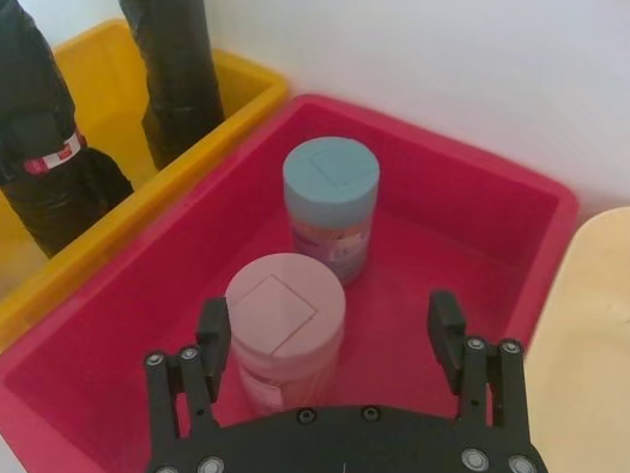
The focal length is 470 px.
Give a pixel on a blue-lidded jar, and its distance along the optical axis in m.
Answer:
(333, 190), 0.228 m

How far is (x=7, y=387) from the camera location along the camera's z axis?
18.2cm

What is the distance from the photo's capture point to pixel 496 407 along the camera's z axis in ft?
0.44

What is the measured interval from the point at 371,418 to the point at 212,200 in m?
0.17

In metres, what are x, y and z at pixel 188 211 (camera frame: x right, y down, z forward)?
(-0.064, -0.013, 0.239)

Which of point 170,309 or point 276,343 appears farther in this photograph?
point 170,309

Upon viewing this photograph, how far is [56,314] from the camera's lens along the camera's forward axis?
200 mm

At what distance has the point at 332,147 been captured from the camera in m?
0.25

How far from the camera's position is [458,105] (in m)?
0.27

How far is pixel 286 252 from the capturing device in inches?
12.06

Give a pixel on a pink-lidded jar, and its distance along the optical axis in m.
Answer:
(284,322), 0.183 m

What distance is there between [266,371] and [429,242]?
0.16 m

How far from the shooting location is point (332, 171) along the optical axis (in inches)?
9.27

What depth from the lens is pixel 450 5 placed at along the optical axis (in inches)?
9.17

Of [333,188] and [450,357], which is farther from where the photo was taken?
[333,188]

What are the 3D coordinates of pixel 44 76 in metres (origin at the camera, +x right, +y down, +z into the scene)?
(-0.123, -0.073, 0.208)

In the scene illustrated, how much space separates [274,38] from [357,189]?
0.463 feet

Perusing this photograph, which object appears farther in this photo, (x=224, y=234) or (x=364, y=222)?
(x=224, y=234)

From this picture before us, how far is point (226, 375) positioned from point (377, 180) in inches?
5.10
